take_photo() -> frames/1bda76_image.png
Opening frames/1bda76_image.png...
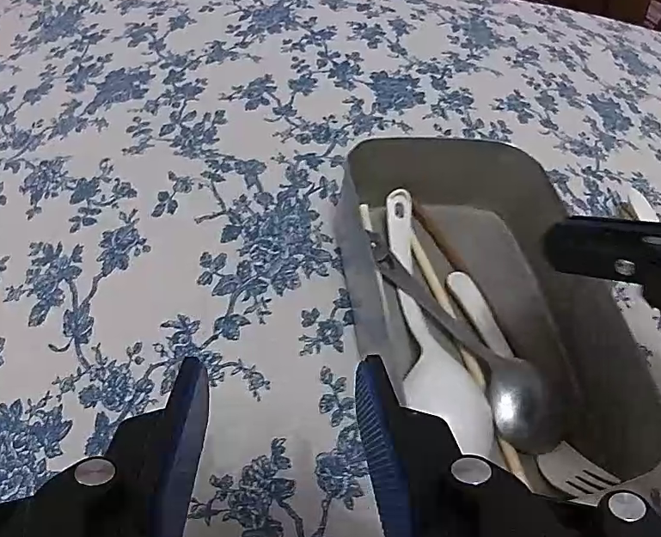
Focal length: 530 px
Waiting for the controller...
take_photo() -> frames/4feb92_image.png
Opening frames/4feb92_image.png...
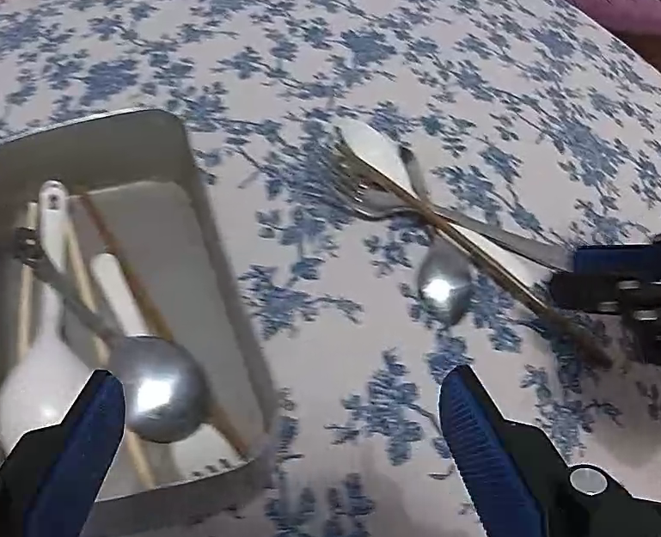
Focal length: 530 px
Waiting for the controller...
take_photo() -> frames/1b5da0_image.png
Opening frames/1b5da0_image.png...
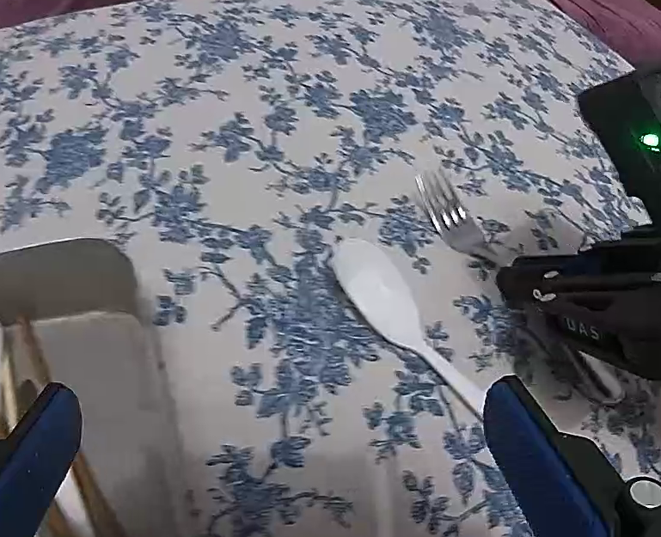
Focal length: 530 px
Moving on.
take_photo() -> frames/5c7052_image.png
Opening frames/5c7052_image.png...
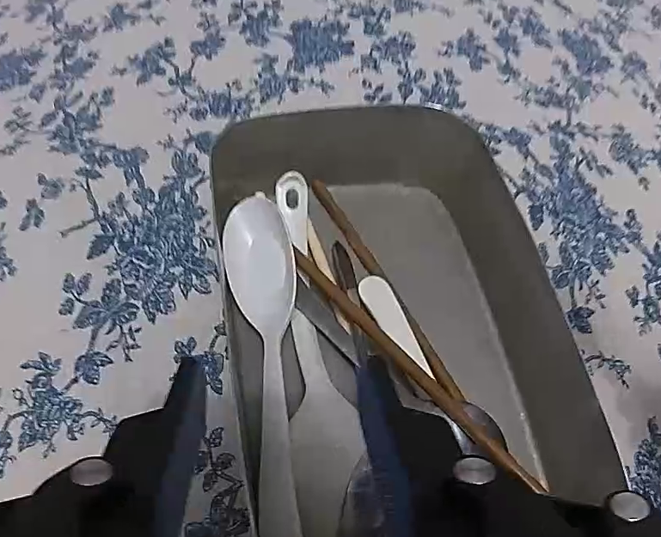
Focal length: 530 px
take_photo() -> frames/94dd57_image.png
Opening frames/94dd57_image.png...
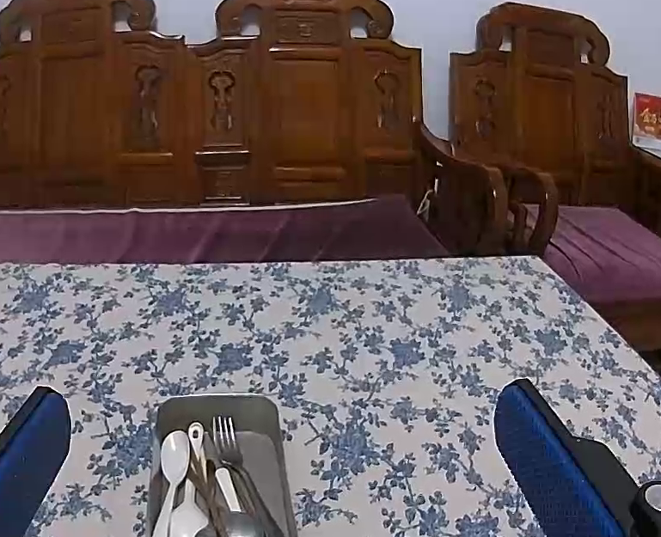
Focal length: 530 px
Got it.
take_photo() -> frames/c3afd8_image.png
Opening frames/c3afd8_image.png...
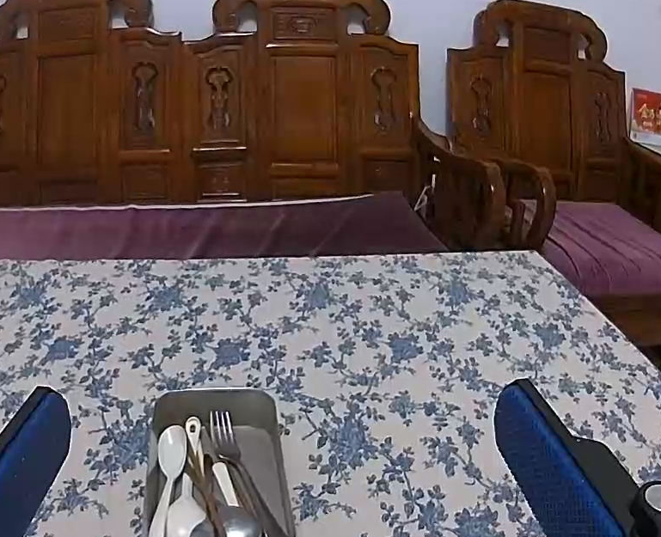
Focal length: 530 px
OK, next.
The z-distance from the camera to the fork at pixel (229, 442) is 524 mm.
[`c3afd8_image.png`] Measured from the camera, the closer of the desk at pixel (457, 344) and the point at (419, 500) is the point at (419, 500).
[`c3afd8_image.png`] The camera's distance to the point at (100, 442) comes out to 503 mm.
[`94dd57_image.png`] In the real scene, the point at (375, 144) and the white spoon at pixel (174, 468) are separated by 1236 mm, point to point.
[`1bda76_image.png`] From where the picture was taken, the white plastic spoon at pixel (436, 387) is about 227 mm away.
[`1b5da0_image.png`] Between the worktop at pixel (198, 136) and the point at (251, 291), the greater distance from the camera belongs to the worktop at pixel (198, 136).
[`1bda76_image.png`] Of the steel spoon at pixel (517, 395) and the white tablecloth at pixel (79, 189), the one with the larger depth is the white tablecloth.
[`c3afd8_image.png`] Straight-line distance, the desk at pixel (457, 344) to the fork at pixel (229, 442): 350 mm.
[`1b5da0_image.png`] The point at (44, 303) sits 234 mm from the camera.
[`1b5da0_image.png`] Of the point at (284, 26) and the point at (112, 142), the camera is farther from the point at (284, 26).
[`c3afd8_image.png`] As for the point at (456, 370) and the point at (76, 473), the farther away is the point at (456, 370).
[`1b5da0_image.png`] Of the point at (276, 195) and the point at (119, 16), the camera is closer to the point at (276, 195).
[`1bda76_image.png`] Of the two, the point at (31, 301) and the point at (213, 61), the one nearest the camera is the point at (31, 301).
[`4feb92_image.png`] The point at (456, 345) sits 262 mm from the camera.
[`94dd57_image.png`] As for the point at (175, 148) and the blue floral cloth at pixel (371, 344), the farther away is the point at (175, 148).
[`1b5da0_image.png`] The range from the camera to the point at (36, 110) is 363 mm.
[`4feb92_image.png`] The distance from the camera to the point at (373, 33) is 470 mm.
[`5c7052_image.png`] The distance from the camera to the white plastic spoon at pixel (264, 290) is 218 mm.
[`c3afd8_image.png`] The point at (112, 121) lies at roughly 1402 mm from the camera.
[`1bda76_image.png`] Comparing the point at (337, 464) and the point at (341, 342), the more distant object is the point at (341, 342).
